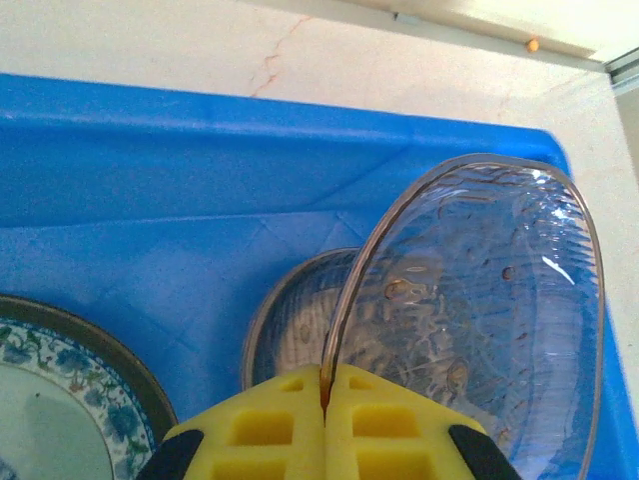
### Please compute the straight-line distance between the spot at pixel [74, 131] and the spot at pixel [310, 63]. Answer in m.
0.187 m

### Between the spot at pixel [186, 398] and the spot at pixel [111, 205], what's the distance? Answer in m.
0.090 m

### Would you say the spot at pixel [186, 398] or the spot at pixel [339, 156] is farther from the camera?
the spot at pixel [186, 398]

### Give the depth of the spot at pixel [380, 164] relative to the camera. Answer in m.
0.165 m

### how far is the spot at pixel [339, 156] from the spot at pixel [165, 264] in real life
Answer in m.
0.095 m

